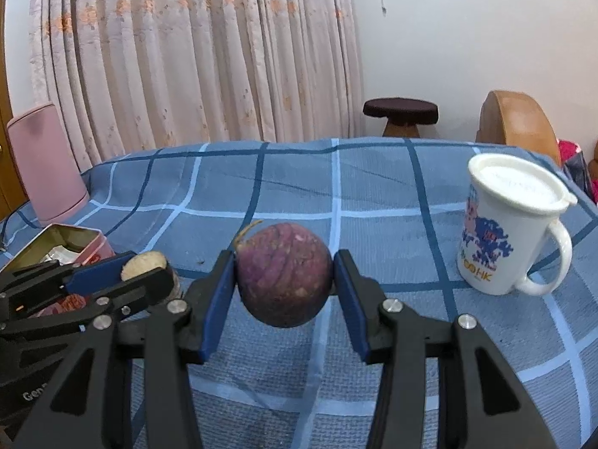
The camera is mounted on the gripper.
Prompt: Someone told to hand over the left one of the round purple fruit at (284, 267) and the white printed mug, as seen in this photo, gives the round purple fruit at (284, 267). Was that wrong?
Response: no

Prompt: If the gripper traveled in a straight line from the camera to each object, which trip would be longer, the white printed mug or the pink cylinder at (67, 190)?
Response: the pink cylinder

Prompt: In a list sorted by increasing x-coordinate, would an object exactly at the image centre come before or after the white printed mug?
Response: before

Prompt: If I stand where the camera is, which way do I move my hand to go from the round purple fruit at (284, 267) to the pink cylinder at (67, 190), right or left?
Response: left

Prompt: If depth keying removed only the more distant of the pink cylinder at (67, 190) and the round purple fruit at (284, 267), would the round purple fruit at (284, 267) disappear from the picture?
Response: no

